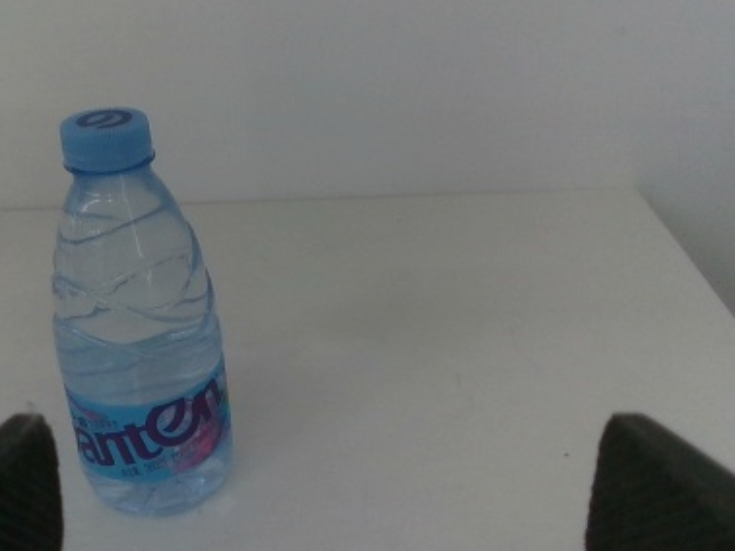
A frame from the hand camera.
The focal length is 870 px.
Please compute the straight-line distance between the surface at 565,63 and the surface at 35,425. (in cm) Just the number.
Answer: 55.8
How far does the surface at 571,237 lie from the point of view of this shot (cm)? Just the number.
Answer: 59.9
Estimate the real-world distance between the surface at 571,237 and the surface at 346,270. (in cm) Just the number.
Answer: 15.4
I'd like the distance from the camera to the surface at 35,425. (in cm) Just the number.
Answer: 10.8
How far back from the lens is the surface at 689,352 (cm)? Just the number.
Answer: 48.0
